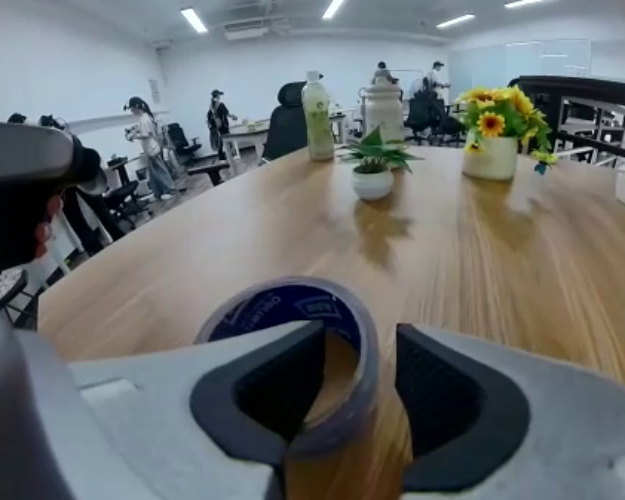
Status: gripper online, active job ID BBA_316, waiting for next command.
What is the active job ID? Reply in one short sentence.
The active job ID is BBA_316.
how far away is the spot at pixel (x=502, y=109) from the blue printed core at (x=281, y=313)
approx 40 cm
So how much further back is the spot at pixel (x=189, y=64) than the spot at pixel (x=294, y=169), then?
That's about 337 cm.
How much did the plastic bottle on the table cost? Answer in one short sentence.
I can't tell the bottle's price from the photo.
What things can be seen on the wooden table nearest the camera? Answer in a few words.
Roll of tape, small potted plant, bottle, pale jar, yellow flowers in a pot.
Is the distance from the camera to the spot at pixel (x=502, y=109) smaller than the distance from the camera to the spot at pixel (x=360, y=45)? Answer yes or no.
Yes
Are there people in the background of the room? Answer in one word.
Yes
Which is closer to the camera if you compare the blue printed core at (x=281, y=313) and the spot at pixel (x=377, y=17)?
The blue printed core at (x=281, y=313) is the nearer one.
